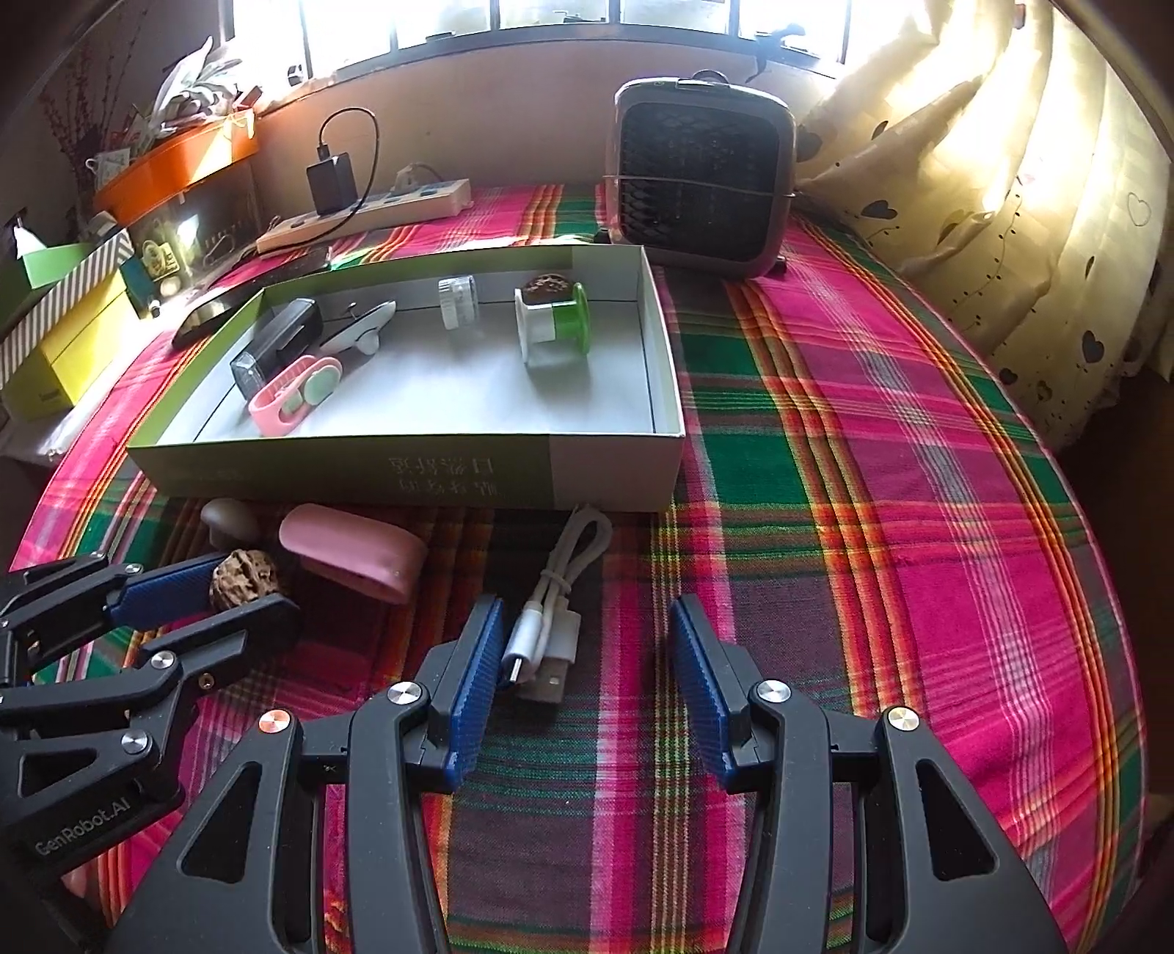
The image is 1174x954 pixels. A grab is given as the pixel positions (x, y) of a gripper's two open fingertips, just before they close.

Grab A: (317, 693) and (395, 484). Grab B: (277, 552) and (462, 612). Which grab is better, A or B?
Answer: B

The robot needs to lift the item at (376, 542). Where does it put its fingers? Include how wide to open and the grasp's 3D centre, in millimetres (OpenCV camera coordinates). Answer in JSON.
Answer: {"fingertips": [[277, 550], [464, 613]], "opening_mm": 78, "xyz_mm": [-72, 27, 128]}

